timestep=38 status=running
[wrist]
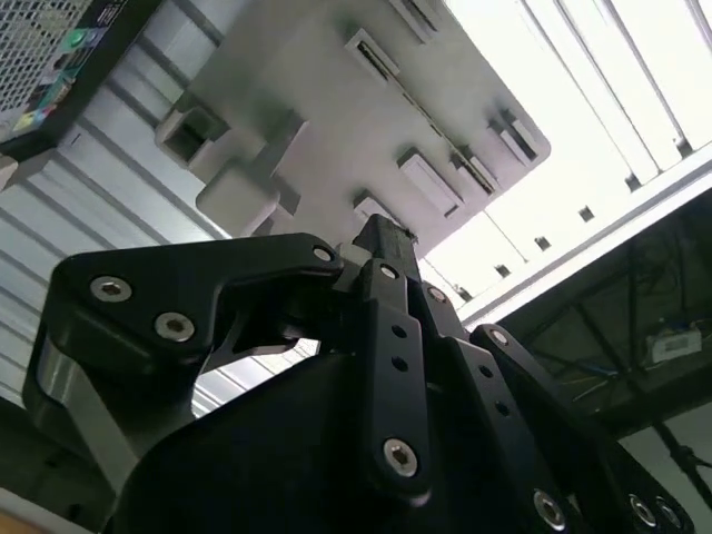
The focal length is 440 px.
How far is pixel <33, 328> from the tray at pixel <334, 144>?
About 351 mm, straight-line.
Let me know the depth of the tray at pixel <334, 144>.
The depth is 322 mm.
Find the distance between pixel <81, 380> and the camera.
It's 73 mm away.
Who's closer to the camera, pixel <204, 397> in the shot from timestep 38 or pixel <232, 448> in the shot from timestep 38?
Looks like pixel <232, 448> in the shot from timestep 38.
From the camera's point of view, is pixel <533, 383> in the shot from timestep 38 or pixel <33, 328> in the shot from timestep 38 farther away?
Pixel <33, 328> in the shot from timestep 38 is further.
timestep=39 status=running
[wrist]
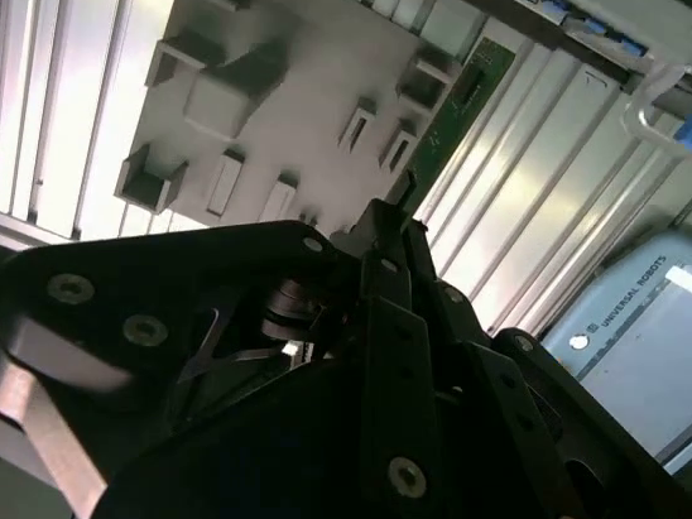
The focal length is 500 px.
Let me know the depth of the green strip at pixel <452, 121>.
160 mm or so.
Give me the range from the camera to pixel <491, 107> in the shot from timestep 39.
387 mm.
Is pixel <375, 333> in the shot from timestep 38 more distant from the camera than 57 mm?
yes
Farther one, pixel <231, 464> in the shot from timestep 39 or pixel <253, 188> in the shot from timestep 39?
I'd go with pixel <253, 188> in the shot from timestep 39.
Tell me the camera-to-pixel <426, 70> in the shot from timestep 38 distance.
Estimated at 295 mm.
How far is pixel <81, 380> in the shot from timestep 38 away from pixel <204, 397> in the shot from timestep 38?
It comes to 433 mm.
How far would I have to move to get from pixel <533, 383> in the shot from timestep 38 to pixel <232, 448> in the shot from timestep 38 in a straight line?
Roughly 76 mm.
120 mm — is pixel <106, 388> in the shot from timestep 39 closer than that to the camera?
yes
